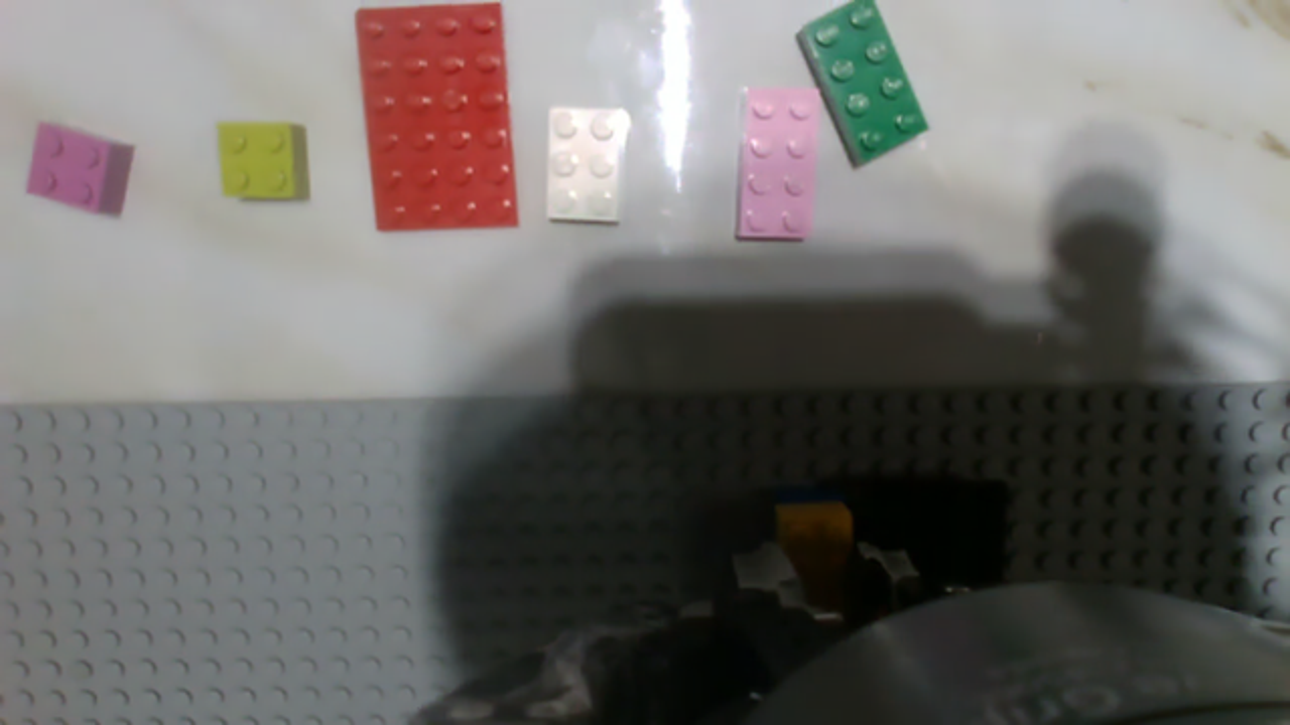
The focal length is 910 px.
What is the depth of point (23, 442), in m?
0.22
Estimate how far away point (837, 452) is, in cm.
22.0
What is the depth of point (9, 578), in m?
0.22
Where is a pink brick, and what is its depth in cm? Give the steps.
Pixel: (781, 109)
Edges: (773, 239), (784, 90)
Span in the image = sqrt((784 - 773)^2 + (239 - 90)^2) = 149 px
Actual span ≈ 3.2 cm
Distance = focal length * actual span / span in the image = 910 * 3.2 / 149 = 19.5 cm
